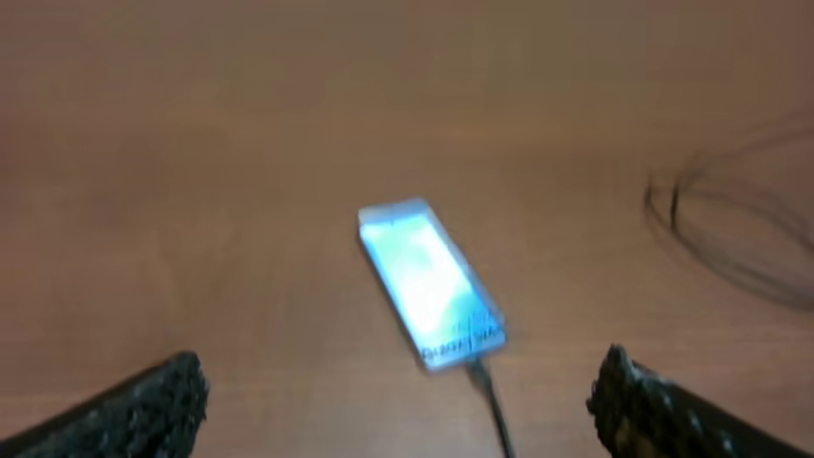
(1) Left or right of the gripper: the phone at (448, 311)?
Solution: right
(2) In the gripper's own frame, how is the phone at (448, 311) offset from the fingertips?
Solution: right: 33 mm, down: 134 mm, forward: 202 mm
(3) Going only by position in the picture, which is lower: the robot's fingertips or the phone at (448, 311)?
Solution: the robot's fingertips
